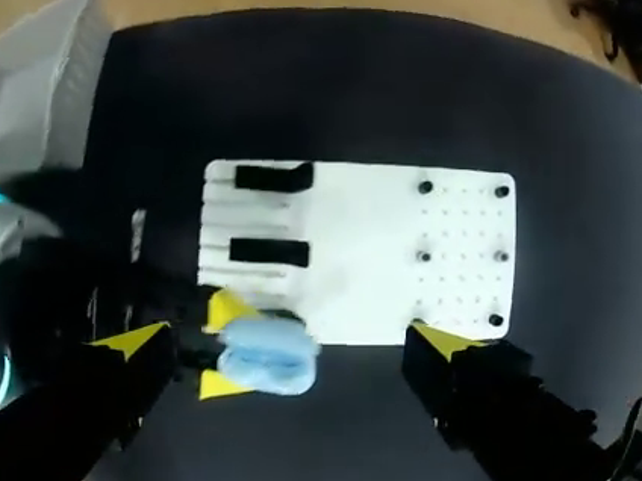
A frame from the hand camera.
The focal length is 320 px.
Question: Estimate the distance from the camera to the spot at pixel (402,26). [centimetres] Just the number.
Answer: 28.0

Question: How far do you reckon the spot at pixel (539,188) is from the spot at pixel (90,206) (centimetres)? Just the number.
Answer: 48.2

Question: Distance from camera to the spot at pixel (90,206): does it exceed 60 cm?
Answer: No.

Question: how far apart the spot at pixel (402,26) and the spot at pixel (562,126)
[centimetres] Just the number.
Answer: 21.5

